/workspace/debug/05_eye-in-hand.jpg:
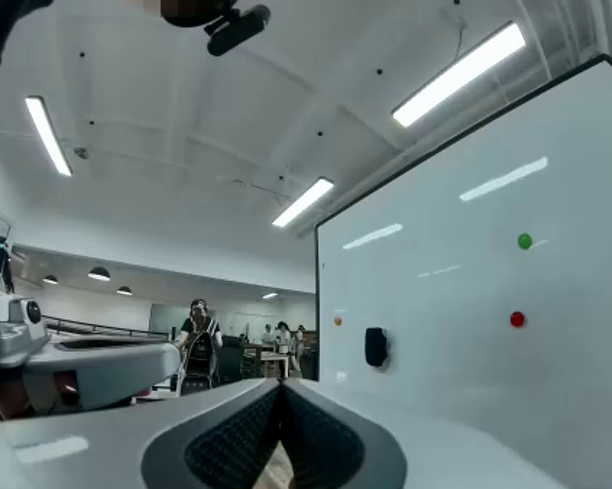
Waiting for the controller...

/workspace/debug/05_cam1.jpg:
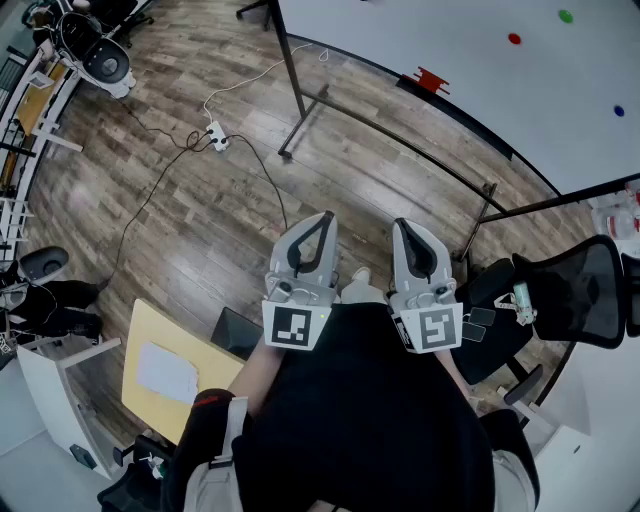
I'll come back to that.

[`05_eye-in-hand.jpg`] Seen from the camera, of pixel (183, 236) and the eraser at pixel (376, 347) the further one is pixel (183, 236).
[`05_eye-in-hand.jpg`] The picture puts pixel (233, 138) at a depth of 2.83 m.
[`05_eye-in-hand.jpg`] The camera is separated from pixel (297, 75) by 2.04 m.
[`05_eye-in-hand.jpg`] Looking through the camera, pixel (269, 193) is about 3.92 m away.
